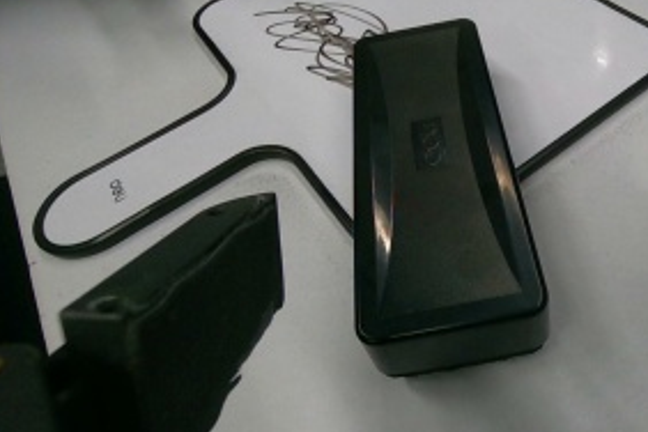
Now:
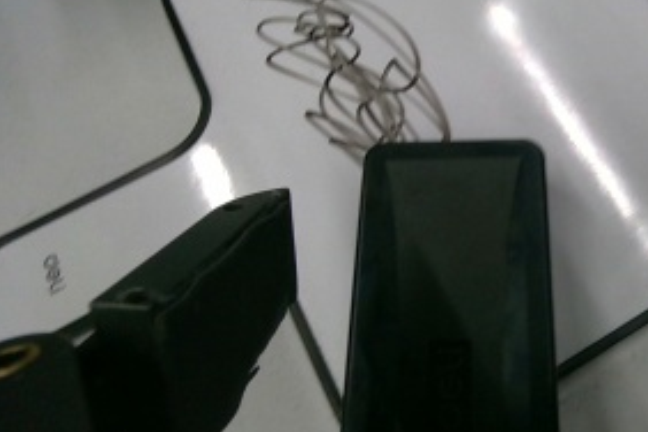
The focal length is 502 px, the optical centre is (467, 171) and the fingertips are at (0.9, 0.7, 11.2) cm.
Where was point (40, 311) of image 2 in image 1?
[108, 213]
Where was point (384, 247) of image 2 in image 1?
[373, 84]
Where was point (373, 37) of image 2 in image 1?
[351, 21]
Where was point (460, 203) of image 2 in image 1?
[422, 54]
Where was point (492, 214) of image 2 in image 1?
[445, 56]
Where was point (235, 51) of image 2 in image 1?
[251, 44]
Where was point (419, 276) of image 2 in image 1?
[399, 94]
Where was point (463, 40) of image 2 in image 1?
[415, 10]
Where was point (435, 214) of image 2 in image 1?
[406, 63]
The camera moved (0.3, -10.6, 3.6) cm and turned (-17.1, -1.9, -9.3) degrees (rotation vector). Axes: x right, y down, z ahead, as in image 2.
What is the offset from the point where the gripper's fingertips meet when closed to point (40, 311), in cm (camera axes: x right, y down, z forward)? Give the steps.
Match in image 1: (108, 213)
Lens distortion: small
Without the rotation = (108, 213) rotated by (17.1, 1.9, 9.3) degrees = (130, 4)
Disparity in y = 4 − 311 = -307 px
Pixels from centre = 4 − 171 = -167 px
Depth = (focal length × move down − pixels from centre × move ahead) ÷ disparity = (502 × (-10.6) − (-167) × 3.6) ÷ (-307) = (-5321.2 − (-601.2)) ÷ (-307) = -4720 ÷ (-307) = 15.4 cm
Right of the camera ≈ -13.3 cm
Down from the camera ≈ 4.3 cm
Offset = (right, down, depth) − fingertips = (-13.3, 4.3, 15.4) − (0.9, 0.7, 11.2) = (-14.2, 3.6, 4.2) cm
Would the fingertips close on that exact spot? no
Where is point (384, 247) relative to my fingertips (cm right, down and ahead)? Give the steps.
Match in image 1: (373, 84)
Lens distortion: small
Without the rotation = (373, 84) rotated by (17.1, 1.9, 9.3) degrees = (411, -97)
Disparity in y = -97 − 247 = -344 px
Pixels from centre = -97 − 171 = -268 px
Depth = (focal length × move down − pixels from centre × move ahead) ÷ disparity = (502 × (-10.6) − (-268) × 3.6) ÷ (-344) = (-5321.2 − (-964.8)) ÷ (-344) = -4356.4 ÷ (-344) = 12.7 cm
Right of the camera = (x − centre x) × depth ÷ focal length = (384 − 467) × 12.7 ÷ 502 = -2.1 cm
Down from the camera = (y − centre y) × depth ÷ focal length = (247 − 171) × 12.7 ÷ 502 = 1.9 cm
Offset = (right, down, depth) − fingertips = (-2.1, 1.9, 12.7) − (0.9, 0.7, 11.2) = (-3.0, 1.2, 1.5) cm
Would the fingertips close on that exact spot? maybe
